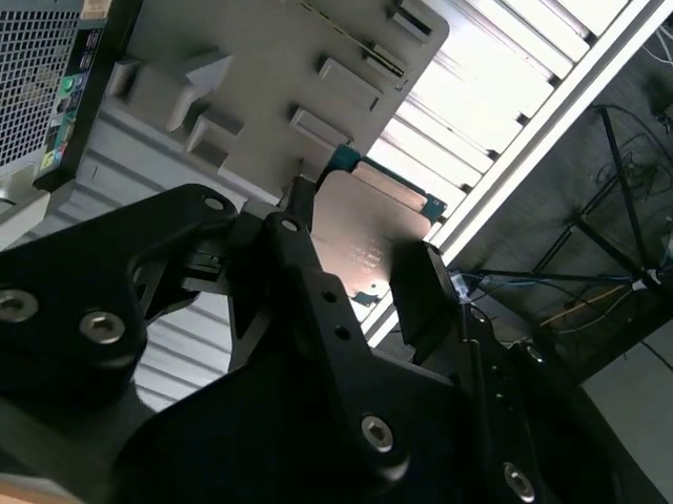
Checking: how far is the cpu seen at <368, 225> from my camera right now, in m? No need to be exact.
About 0.14 metres.
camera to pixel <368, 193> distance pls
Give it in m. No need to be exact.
About 0.14 metres.
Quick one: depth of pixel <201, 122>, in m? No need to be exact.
About 0.33 metres.
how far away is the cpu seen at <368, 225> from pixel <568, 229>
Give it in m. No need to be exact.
About 1.41 metres.
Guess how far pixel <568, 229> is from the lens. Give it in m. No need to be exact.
About 1.34 metres.
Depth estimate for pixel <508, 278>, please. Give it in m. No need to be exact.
About 1.38 metres.
